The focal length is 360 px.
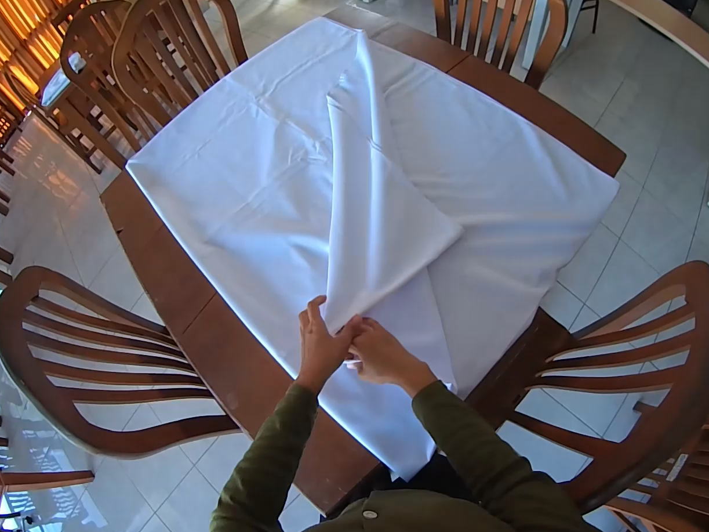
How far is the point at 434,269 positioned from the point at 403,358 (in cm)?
19.1

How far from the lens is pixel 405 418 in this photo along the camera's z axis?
0.506 metres

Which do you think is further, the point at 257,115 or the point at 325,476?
the point at 257,115

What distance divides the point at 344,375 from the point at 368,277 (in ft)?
0.534

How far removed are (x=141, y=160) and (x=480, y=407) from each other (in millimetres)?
1101

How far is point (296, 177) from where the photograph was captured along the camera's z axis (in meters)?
0.711

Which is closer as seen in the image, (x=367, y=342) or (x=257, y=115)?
(x=367, y=342)

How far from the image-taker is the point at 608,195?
59.4 centimetres

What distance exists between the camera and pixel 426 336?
0.560 meters

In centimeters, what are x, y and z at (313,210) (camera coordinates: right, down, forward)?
(-7.8, -10.6, 67.2)

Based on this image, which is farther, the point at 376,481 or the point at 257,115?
the point at 257,115

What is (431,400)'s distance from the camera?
412 mm

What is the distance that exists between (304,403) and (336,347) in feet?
0.291

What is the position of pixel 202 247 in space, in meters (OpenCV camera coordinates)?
(-0.308, -0.039, 0.681)

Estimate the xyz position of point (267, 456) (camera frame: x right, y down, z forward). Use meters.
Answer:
(-0.101, 0.209, 0.352)

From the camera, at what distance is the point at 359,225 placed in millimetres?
633

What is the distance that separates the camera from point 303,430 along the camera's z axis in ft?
1.283

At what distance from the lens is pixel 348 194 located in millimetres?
657

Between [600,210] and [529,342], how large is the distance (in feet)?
1.289

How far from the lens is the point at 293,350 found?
1.888ft

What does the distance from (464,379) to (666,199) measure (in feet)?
5.430
